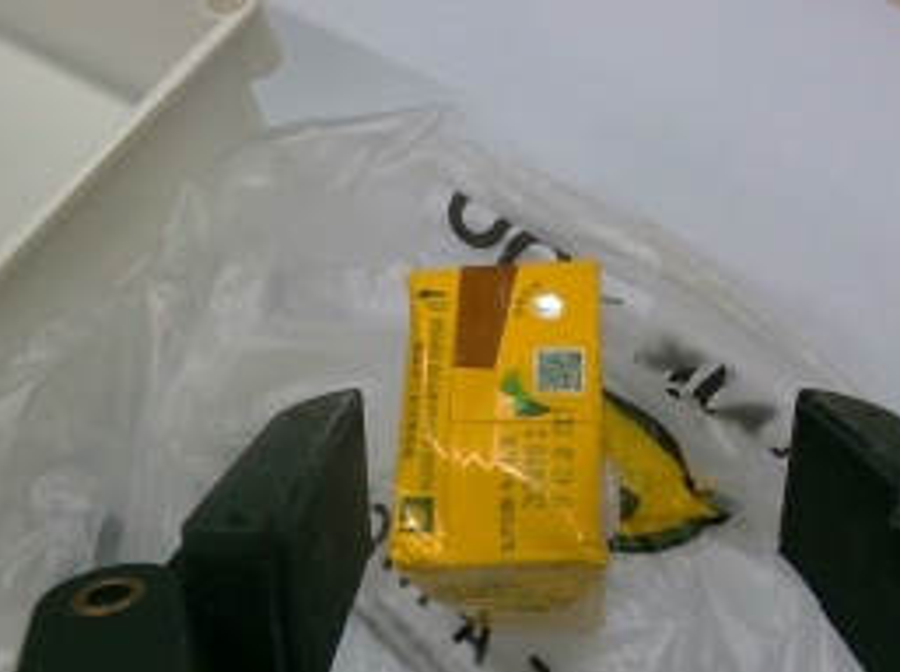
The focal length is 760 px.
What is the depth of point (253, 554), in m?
0.07
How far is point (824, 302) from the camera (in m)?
0.27
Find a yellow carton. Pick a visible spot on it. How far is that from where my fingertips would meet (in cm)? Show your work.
Where the fingertips would meet: pixel (594, 463), depth ≈ 11.2 cm
Yellow carton: pixel (502, 449), depth ≈ 14.3 cm
Ahead = object depth - fingertip depth = 14.3 - 11.2 = 3.1 cm
Right of the fingertips ≈ -1.5 cm
Down from the fingertips ≈ -0.1 cm
Distance = √(ahead² + right² + down²) = √(3.1² + (-1.5)² + (-0.1)²) = 3.4 cm
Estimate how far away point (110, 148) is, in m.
0.21
